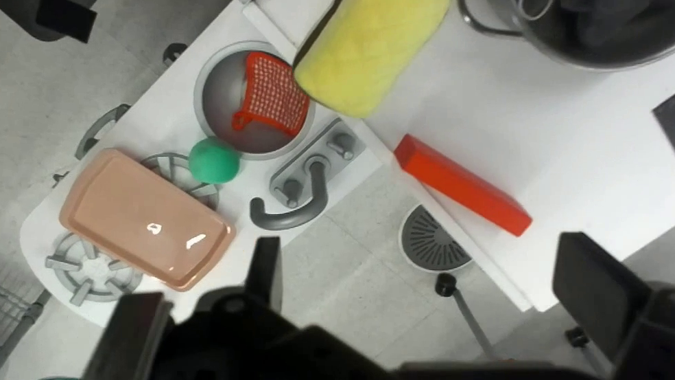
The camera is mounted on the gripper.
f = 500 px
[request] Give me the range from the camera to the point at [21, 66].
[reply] 106.6 cm
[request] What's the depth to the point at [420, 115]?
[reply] 30.4 cm
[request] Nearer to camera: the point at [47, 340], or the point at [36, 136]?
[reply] The point at [36, 136]
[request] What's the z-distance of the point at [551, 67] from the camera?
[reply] 29.6 cm
